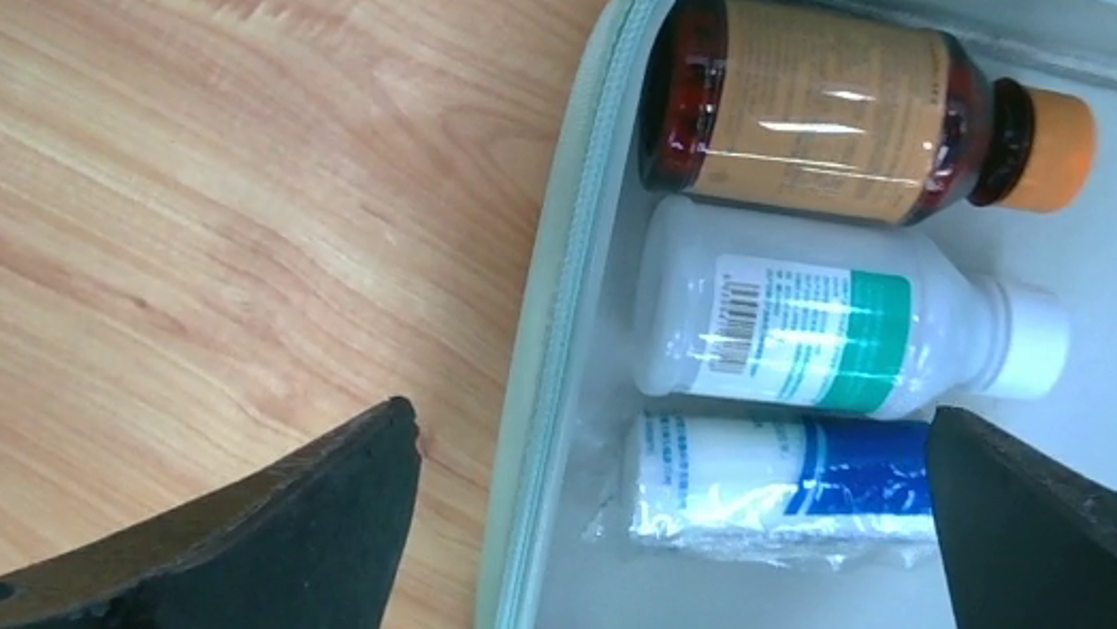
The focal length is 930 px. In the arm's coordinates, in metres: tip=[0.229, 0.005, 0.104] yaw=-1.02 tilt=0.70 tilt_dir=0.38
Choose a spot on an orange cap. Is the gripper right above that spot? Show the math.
Orange cap: at (1060, 158)
Spot straight below the gripper: (638, 352)
Error right in the image ≈ 0.094 m
Error up in the image ≈ 0.042 m
Image right, in the arm's axes = (cos(yaw), sin(yaw)) = (cos(-1.02), sin(-1.02)) = (0.523, -0.852)
Image up, in the arm's axes = (-sin(yaw), cos(yaw)) = (0.852, 0.523)
Move = error right × image right + error up × image up = 0.094 × (0.523, -0.852) + 0.042 × (0.852, 0.523) = (0.085, -0.058) m
Goal = tip + move = (0.229, 0.005) + (0.085, -0.058) = (0.314, -0.053) m
Length of the move = √(0.085² + (-0.058)²) = 0.103 m
Lined up (within 0.02 m)? 0.103 ≥ 0.02, so no
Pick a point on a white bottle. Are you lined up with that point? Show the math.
White bottle: at (811, 314)
Spot straight below the gripper: (638, 352)
Error right in the image ≈ 0.036 m
Error up in the image ≈ 0.009 m
Image right, in the arm's axes = (cos(yaw), sin(yaw)) = (cos(-1.02), sin(-1.02)) = (0.523, -0.852)
Image up, in the arm's axes = (-sin(yaw), cos(yaw)) = (0.852, 0.523)
Move = error right × image right + error up × image up = 0.036 × (0.523, -0.852) + 0.009 × (0.852, 0.523) = (0.026, -0.026) m
Goal = tip + move = (0.229, 0.005) + (0.026, -0.026) = (0.255, -0.021) m
Length of the move = √(0.026² + (-0.026)²) = 0.037 m
Lined up (within 0.02 m)? 0.037 ≥ 0.02, so no
